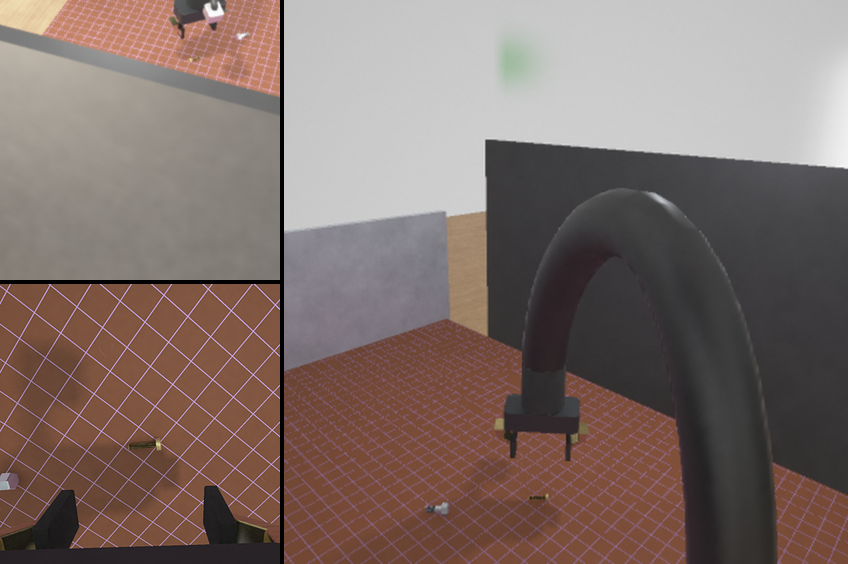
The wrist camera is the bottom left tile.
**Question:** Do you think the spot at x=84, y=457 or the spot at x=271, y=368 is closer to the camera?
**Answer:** The spot at x=271, y=368

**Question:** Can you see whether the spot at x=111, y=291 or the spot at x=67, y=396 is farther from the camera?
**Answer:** The spot at x=67, y=396

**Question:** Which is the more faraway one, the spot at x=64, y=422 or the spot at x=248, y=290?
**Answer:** The spot at x=64, y=422

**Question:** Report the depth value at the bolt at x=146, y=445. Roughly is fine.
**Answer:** 19 centimetres

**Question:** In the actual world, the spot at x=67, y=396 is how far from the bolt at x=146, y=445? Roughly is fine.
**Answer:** 8 centimetres

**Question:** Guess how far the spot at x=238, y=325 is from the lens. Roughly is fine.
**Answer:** 17 centimetres

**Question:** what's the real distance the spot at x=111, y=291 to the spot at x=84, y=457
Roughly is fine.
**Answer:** 15 centimetres

